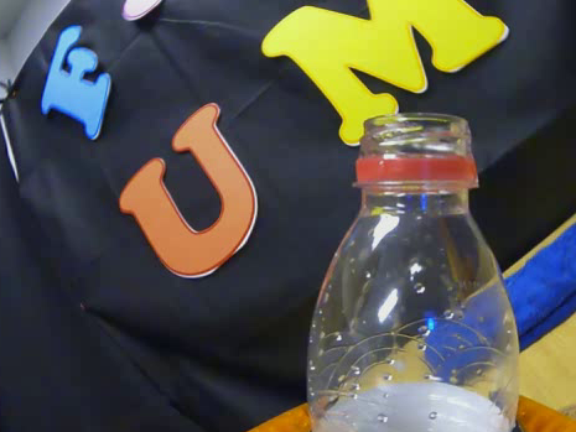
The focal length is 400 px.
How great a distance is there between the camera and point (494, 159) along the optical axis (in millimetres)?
504

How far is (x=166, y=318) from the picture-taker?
712 mm

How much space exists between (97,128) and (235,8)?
40.6 cm

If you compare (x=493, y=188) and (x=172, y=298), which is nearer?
(x=493, y=188)

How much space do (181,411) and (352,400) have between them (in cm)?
76.0

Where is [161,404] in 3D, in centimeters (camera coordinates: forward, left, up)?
(68.6, 28.3, -40.4)

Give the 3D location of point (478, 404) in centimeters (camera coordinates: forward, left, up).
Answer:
(7.8, -4.3, -5.3)

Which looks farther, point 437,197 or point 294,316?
point 294,316

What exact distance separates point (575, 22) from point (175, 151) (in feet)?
2.39

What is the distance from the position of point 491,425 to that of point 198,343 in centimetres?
69.7

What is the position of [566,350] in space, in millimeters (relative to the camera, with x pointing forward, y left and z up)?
(254, -227, -133)

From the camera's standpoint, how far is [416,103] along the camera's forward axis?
0.54 metres

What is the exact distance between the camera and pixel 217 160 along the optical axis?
0.67 metres

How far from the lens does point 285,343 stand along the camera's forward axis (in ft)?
2.15

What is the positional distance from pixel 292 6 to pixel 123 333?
0.75m

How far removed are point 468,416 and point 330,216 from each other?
525 mm

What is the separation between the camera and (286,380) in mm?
673

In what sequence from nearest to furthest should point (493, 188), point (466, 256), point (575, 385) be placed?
point (466, 256) < point (575, 385) < point (493, 188)

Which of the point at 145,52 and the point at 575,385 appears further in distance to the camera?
the point at 145,52

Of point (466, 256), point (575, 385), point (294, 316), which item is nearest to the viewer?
point (466, 256)

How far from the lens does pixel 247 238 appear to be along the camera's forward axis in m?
0.65

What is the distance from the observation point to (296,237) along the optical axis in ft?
2.03

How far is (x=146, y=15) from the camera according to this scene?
0.74 metres
